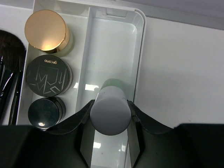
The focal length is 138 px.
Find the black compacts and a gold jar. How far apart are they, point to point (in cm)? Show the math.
Black compacts: at (49, 75), depth ≈ 20.0 cm
Gold jar: at (45, 31), depth ≈ 18.2 cm
Gap in the image plane ≈ 5.8 cm
Depth gap = 20.0 − 18.2 = 1.8 cm
Distance = √(gap in the image plane² + depth gap²) = √(5.8² + 1.8²) = 6.1 cm
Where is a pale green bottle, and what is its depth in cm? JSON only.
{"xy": [110, 111], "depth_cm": 10.0}
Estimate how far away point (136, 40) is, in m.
0.227
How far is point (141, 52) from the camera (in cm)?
19.7
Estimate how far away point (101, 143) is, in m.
0.229
